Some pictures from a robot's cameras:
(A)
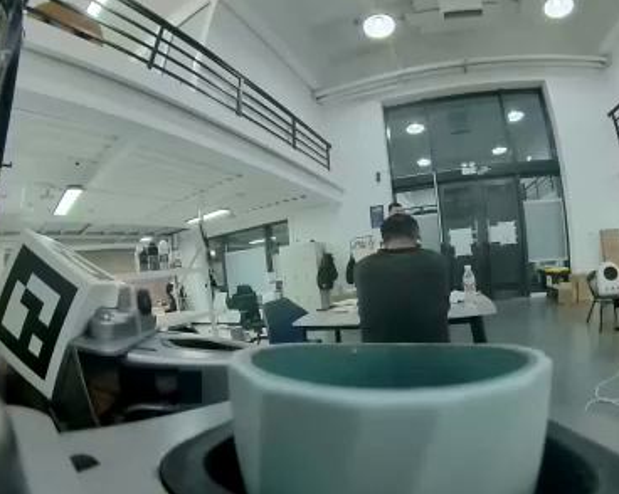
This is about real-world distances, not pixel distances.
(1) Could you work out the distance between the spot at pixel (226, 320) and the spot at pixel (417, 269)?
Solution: ~418 cm
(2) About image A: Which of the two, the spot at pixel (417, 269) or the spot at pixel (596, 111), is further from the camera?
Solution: It's the spot at pixel (596, 111).
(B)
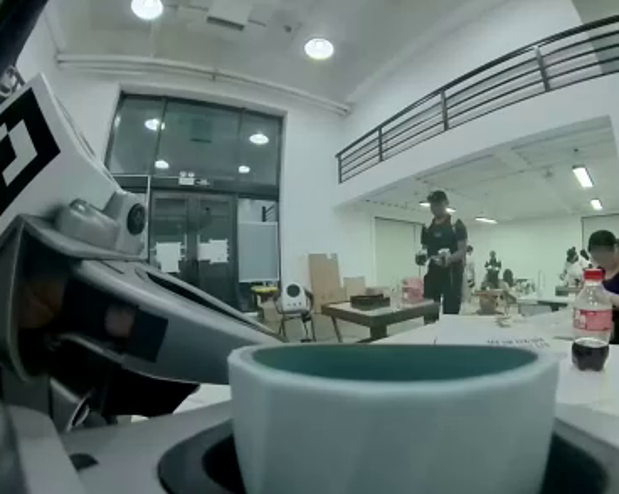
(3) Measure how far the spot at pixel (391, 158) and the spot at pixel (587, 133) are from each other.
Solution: They're about 302 cm apart.
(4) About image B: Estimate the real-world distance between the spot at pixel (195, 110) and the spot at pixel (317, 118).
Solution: Best guess: 264 cm.
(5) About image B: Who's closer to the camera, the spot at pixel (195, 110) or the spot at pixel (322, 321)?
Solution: The spot at pixel (322, 321) is in front.
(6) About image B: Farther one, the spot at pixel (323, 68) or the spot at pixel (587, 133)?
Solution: the spot at pixel (323, 68)
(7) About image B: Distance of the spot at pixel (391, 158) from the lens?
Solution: I'd estimate 422 cm.
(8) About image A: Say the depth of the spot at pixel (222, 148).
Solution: The spot at pixel (222, 148) sits about 290 cm away.
